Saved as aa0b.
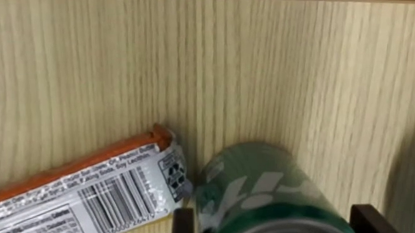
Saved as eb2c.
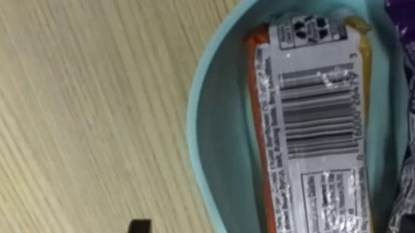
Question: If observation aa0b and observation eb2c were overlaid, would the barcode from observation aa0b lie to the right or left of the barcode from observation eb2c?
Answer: left

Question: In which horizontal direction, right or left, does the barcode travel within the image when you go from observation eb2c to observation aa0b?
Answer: left

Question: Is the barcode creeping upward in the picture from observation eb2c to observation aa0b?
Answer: no

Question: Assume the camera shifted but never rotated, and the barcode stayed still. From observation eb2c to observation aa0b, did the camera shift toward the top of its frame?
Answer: yes

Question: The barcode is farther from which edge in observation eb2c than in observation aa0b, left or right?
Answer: left

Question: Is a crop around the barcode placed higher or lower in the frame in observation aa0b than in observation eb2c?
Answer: lower

